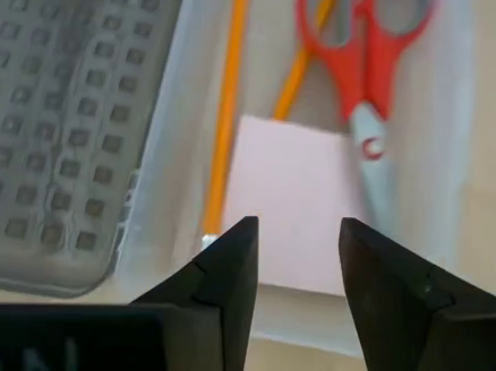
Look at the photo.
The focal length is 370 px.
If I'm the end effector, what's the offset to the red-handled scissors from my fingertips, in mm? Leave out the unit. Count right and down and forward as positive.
40, -53, 100
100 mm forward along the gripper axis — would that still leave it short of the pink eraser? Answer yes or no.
No
